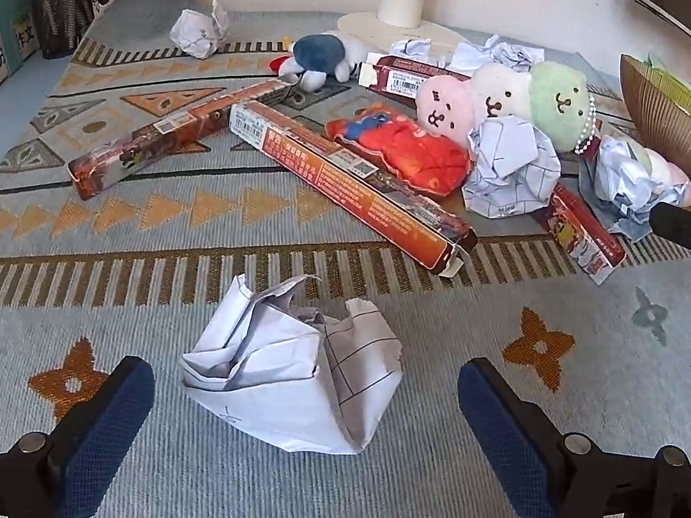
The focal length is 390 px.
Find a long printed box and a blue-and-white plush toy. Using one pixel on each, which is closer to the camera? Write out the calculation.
Long printed box: at (426, 231), depth ≈ 17.3 cm
Blue-and-white plush toy: at (319, 55), depth ≈ 26.4 cm
Compare the depths: 17.3 < 26.4
Closer to the camera: long printed box
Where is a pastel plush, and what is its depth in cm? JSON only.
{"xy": [561, 99], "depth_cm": 17.2}
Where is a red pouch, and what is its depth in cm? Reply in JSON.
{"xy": [390, 139], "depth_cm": 21.0}
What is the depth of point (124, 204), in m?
0.197
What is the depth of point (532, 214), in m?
0.208
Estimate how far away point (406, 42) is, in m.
0.272
